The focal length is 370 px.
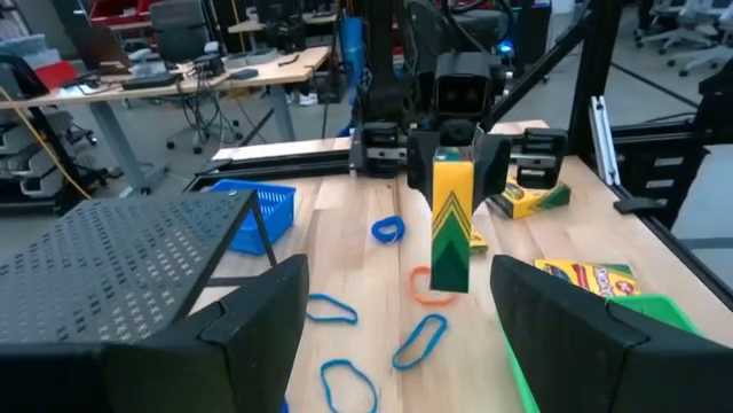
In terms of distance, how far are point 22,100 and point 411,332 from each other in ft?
8.222

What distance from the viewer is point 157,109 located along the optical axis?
13.469 ft

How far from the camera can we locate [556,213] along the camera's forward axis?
0.540m

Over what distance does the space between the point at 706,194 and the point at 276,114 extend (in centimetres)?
234.1

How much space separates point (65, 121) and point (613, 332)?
10.625 ft

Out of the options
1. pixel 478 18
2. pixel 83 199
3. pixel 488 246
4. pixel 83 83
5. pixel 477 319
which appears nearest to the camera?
pixel 478 18

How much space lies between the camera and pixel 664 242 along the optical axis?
1.521 ft

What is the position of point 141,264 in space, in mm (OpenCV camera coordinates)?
(-194, 46, 312)

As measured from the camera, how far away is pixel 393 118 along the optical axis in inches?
25.70

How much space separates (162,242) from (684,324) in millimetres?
459

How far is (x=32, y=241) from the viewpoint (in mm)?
366

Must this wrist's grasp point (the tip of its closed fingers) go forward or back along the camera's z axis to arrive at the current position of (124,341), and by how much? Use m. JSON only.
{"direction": "forward", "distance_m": 0.138}

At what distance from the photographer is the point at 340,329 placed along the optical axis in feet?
1.343

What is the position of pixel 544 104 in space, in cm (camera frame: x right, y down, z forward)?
(142.6, -85.1, 300.2)

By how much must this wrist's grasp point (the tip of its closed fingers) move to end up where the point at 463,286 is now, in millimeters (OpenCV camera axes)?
(57, 36, 157)

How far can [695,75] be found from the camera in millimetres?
3154

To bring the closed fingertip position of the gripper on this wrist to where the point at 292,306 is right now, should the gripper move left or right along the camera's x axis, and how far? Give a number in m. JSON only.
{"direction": "left", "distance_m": 0.029}

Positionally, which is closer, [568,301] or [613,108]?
[568,301]

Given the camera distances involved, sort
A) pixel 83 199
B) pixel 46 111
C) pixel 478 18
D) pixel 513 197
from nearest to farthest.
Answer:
pixel 478 18, pixel 513 197, pixel 46 111, pixel 83 199

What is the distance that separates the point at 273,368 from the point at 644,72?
4.305m

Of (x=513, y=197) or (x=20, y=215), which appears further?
(x=20, y=215)

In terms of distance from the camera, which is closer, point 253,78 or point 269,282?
point 269,282

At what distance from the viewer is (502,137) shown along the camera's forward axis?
1.059 ft

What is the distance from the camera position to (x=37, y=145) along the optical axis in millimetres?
2294

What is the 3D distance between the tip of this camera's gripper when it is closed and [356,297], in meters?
0.351

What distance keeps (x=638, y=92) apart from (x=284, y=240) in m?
3.554

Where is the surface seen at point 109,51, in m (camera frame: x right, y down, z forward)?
(-1.544, -0.940, 2.177)
